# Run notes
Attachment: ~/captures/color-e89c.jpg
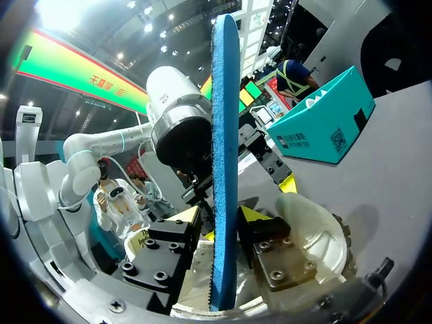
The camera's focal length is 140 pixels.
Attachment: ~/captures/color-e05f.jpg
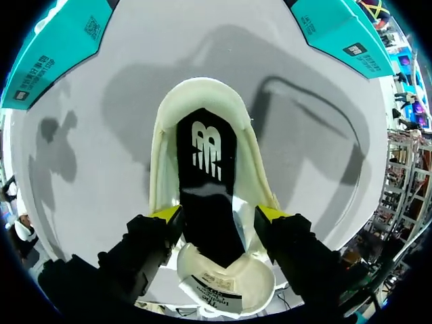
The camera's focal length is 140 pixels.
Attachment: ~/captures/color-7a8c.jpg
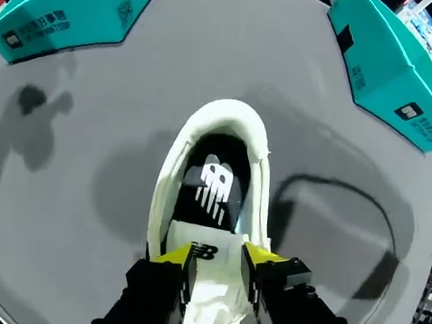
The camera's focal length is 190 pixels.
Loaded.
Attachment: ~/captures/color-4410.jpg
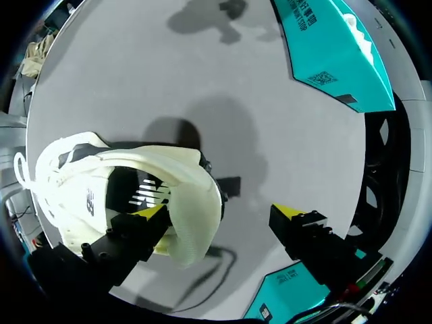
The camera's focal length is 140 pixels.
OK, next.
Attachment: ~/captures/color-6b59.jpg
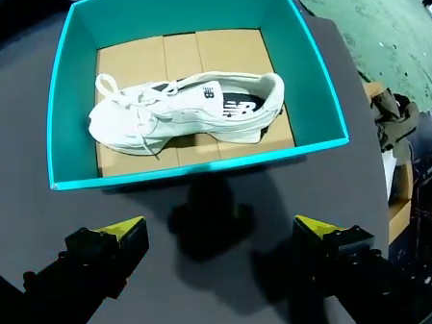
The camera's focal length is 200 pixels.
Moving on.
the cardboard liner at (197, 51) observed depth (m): 0.351
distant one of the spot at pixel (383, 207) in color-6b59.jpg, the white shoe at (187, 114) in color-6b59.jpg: spot at pixel (383, 207) in color-6b59.jpg
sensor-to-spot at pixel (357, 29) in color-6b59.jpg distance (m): 1.389
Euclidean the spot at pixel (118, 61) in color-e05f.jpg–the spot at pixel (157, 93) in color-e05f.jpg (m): 0.101
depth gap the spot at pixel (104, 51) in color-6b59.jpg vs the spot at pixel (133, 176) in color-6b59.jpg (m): 0.140
